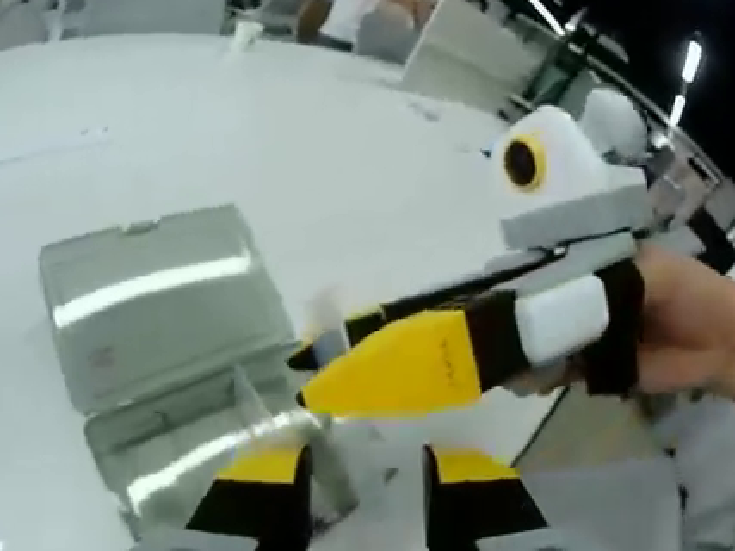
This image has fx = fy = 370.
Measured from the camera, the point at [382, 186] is 55.3 centimeters away.
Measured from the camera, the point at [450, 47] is 100.9 centimeters away.
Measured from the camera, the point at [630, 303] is 12.3 centimeters away.
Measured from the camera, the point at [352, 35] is 128.0 centimeters away.
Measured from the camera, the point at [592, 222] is 14.0 centimeters away.
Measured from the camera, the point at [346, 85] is 88.2 centimeters away.
